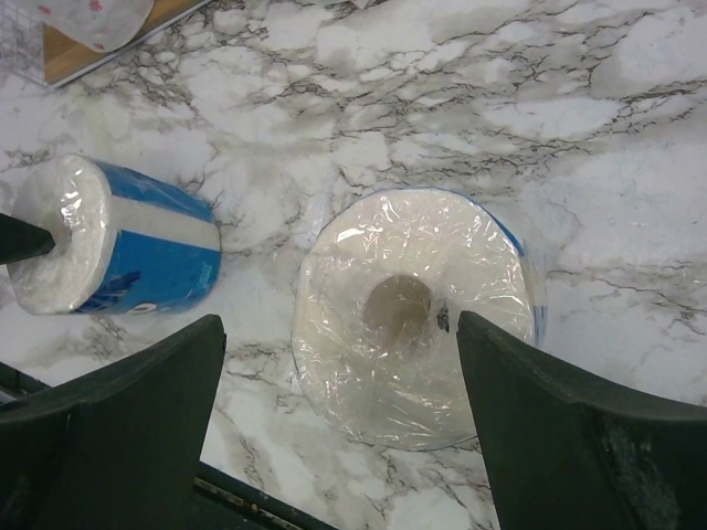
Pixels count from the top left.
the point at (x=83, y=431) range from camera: 0.073 metres
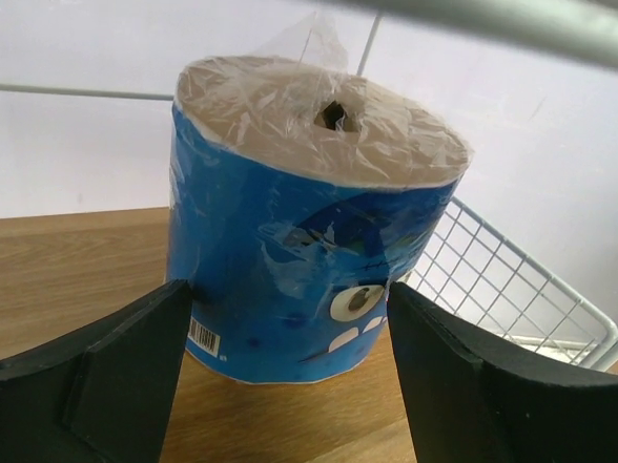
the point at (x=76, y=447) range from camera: 0.074 metres
